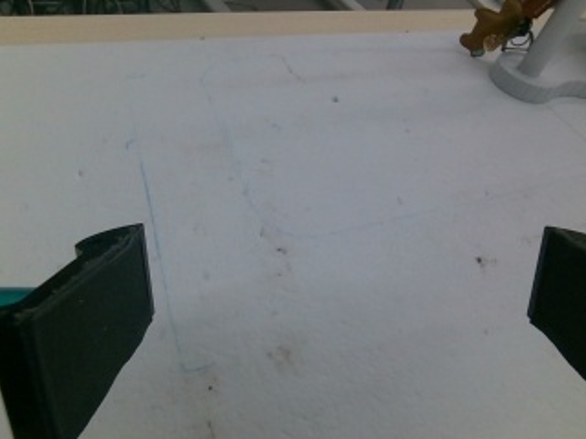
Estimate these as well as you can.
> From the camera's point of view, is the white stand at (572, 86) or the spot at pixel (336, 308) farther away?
the white stand at (572, 86)
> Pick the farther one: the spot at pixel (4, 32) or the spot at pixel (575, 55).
the spot at pixel (575, 55)
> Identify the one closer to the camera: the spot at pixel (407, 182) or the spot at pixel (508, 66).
the spot at pixel (407, 182)
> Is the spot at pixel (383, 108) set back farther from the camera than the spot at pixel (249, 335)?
yes
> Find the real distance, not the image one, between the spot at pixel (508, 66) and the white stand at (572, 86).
2.5 inches
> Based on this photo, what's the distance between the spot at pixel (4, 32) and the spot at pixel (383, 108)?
11.7 inches
